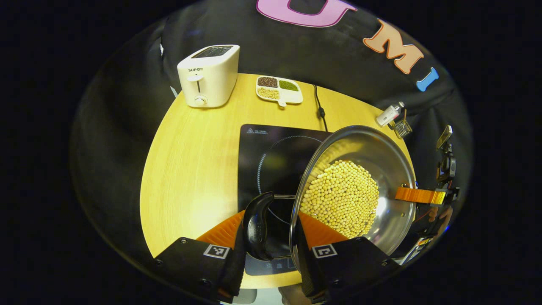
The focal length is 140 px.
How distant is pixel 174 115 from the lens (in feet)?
0.755

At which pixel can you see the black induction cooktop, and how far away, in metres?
(266,157), 0.222 metres

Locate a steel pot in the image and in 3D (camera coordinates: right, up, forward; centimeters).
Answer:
[380, 161], at (23.8, -1.4, 22.0)

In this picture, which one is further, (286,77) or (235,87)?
(286,77)

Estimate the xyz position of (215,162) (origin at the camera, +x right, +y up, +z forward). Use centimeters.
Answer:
(-9.3, -1.4, 21.3)

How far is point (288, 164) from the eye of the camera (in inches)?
8.78

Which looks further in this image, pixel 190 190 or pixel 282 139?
pixel 282 139

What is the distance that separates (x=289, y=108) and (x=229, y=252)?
32.1 centimetres

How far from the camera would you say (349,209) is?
20.7 centimetres

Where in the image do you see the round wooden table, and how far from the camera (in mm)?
(190, 169), 198 mm

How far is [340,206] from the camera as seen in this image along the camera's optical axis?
0.208 metres

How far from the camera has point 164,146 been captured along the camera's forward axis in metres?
0.201

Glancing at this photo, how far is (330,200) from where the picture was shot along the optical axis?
0.213m

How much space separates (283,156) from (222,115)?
156 mm

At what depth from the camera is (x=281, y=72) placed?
1.313 feet

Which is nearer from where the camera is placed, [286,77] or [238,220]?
[238,220]

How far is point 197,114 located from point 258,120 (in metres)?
0.132

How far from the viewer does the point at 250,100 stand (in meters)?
0.288

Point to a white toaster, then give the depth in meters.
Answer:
[209, 76], 0.173 meters

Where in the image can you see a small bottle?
[390, 114]

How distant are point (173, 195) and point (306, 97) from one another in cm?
40.7

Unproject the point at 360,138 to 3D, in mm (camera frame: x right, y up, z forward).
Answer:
(163, 35, 204)
